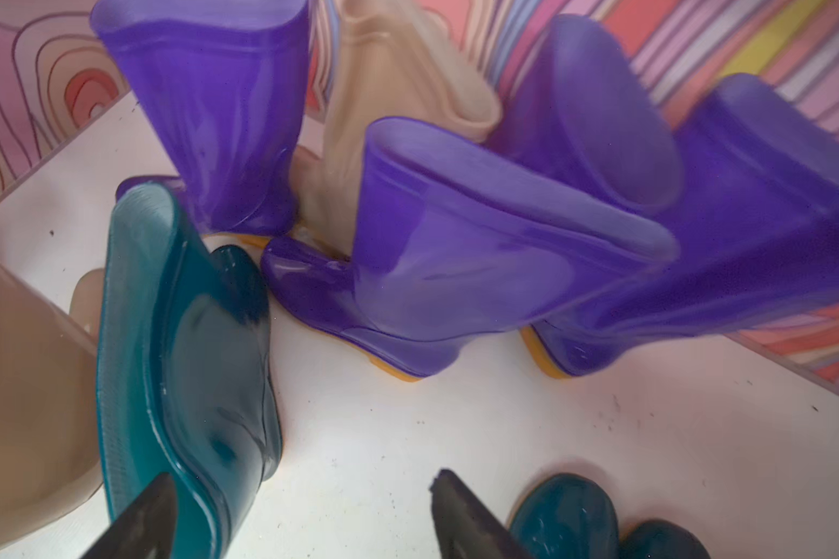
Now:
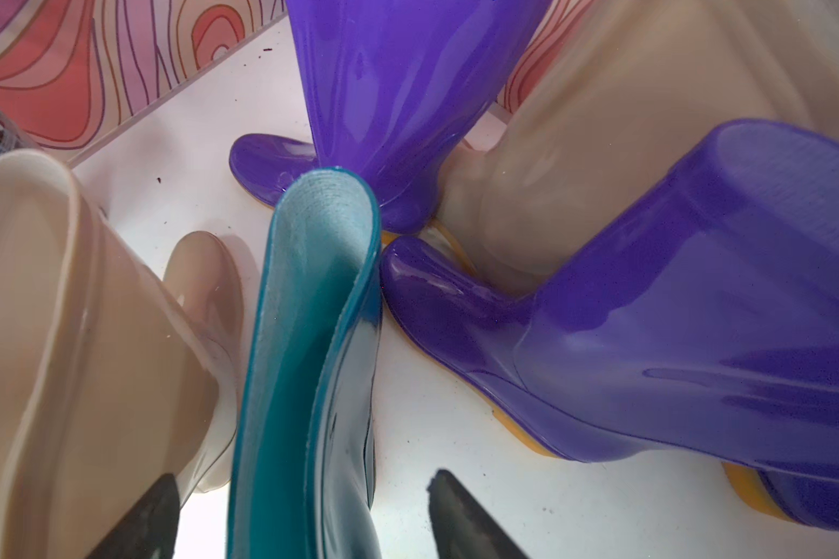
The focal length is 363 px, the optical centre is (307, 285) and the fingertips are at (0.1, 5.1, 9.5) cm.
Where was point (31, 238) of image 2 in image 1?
out of view
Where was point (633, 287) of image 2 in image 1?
[401, 234]
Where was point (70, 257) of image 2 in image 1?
out of view
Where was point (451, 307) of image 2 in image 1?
[315, 283]
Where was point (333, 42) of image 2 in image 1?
[167, 100]
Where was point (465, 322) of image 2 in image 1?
[327, 292]
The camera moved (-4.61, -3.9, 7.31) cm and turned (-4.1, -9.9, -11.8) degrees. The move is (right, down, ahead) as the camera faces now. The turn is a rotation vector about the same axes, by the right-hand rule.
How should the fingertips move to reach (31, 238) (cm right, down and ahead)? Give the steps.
Match in image 1: out of view, so can't triangulate
Depth by eye ≈ 16.3 cm
Right of the camera = (x - centre x) · depth / focal length = (31 - 307) · 16.3 / 363 = -12.4 cm
Down from the camera = (y - centre y) · depth / focal length = (238 - 285) · 16.3 / 363 = -2.1 cm
From the fingertips = (right, down, depth) - fingertips = (-12.4, -2.1, 16.3) - (0.1, 5.1, 9.5) = (-12.5, -7.2, 6.8) cm
Would closing now pinch that exact spot? no
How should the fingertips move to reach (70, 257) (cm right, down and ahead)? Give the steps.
Match in image 1: out of view, so can't triangulate
Depth by eye ≈ 13.2 cm
Right of the camera = (x - centre x) · depth / focal length = (70 - 307) · 13.2 / 363 = -8.6 cm
Down from the camera = (y - centre y) · depth / focal length = (257 - 285) · 13.2 / 363 = -1.0 cm
From the fingertips = (right, down, depth) - fingertips = (-8.6, -1.0, 13.2) - (0.1, 5.1, 9.5) = (-8.7, -6.1, 3.7) cm
Would closing now pinch that exact spot? no
